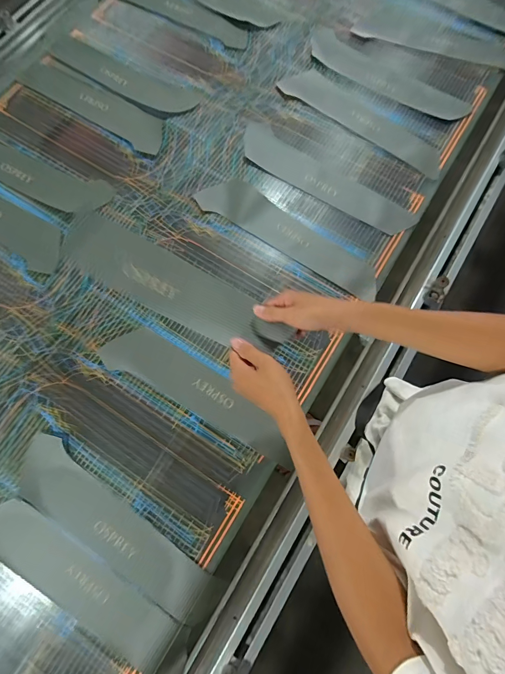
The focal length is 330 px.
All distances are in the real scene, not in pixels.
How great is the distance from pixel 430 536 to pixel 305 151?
32.58 inches

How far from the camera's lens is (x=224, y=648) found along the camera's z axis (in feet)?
1.777

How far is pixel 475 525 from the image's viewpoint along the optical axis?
27.7 cm

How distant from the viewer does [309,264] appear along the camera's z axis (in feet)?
2.411

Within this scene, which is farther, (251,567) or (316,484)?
(251,567)

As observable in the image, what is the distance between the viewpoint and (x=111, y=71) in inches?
34.97

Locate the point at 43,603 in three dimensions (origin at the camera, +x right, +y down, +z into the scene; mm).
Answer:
(-362, 461, 572)

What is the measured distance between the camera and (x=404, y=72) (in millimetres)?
887

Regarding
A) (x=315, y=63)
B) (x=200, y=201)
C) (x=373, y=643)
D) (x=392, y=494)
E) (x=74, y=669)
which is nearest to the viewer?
(x=373, y=643)

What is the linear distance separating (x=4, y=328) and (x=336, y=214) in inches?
30.52

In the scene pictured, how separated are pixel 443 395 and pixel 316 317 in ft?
0.601

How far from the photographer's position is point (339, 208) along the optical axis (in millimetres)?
779

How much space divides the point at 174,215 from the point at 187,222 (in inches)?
1.43

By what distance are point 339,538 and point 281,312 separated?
28.0 cm

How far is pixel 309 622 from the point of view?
1.139 m

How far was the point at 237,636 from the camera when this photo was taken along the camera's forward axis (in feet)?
1.793

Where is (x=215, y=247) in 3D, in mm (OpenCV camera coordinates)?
(-83, -200, 737)

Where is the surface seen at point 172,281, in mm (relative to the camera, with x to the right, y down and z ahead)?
(-124, -86, 511)

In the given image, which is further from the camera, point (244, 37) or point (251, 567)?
point (244, 37)

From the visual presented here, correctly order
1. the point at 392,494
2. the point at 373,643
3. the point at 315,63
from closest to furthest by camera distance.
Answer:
the point at 373,643 < the point at 392,494 < the point at 315,63

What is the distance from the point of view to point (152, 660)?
1.807 feet

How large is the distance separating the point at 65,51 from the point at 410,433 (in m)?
1.253

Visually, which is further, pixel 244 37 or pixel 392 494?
pixel 244 37
